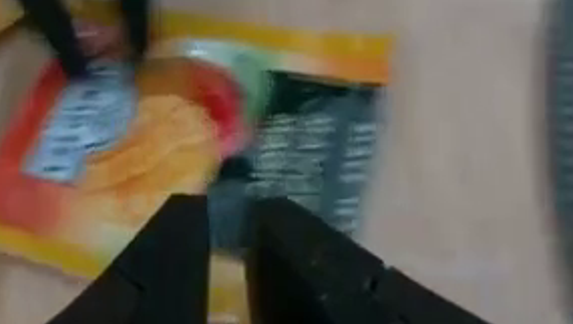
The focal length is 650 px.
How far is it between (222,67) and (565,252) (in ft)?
0.239

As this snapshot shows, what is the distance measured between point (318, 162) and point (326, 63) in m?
0.024

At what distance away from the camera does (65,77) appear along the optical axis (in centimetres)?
14.3

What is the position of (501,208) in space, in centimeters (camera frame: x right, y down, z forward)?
(3.7, 0.8, 12.7)

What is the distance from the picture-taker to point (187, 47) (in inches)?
5.76

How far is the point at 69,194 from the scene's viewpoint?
0.128 metres

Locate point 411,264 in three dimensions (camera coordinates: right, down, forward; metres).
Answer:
(0.021, 0.017, 0.121)

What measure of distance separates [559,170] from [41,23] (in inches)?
4.27

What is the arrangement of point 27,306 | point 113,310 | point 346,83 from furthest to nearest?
point 346,83 > point 27,306 > point 113,310

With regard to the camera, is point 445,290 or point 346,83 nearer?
point 445,290

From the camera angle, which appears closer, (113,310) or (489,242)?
(113,310)

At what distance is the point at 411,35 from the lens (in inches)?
5.80

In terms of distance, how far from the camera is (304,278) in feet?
0.255

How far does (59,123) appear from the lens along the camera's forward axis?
0.137 m

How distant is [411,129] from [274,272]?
0.057 m

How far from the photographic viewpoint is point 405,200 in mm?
128

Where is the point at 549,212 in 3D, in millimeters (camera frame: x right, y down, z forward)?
(45, 8, 126)

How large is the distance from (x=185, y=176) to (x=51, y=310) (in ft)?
0.118

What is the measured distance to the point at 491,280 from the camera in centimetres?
12.0

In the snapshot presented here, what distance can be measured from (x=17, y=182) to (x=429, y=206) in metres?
0.081

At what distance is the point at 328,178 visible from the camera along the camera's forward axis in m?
0.130

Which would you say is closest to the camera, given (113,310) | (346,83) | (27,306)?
(113,310)
